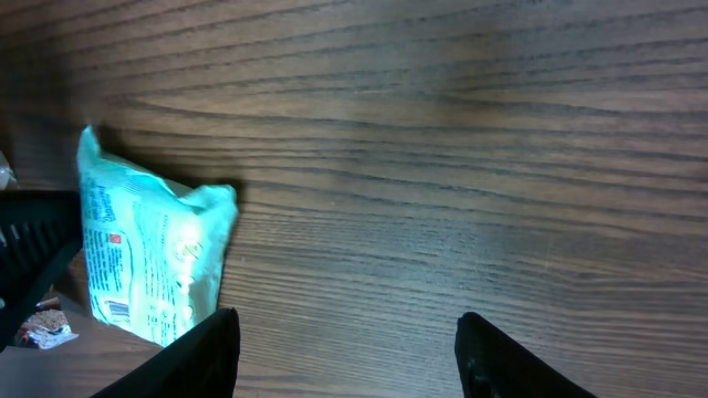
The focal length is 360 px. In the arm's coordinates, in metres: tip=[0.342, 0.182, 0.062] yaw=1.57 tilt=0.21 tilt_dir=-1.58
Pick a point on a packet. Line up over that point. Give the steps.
Packet: pixel (158, 222)
Spot straight below the gripper: (384, 213)
Error right in the picture ~ -0.103 m
Error up in the picture ~ -0.009 m
Picture right, in the arm's axes = (cos(yaw), sin(yaw)) = (cos(1.57), sin(1.57)) = (0.001, 1.000)
Picture up, in the arm's axes = (-sin(yaw), cos(yaw)) = (-1.000, 0.001)
Move = error right * picture right + error up * picture up = -0.103 * (0.001, 1.000) + (-0.009) * (-1.000, 0.001) = (0.009, -0.103) m
Target = tip + move = (0.342, 0.182) + (0.009, -0.103) = (0.351, 0.079) m
Length of the move = sqrt(0.009**2 + (-0.103)**2) = 0.103 m
Already lined up (within 0.02 m)? 0.103 >= 0.02, so no
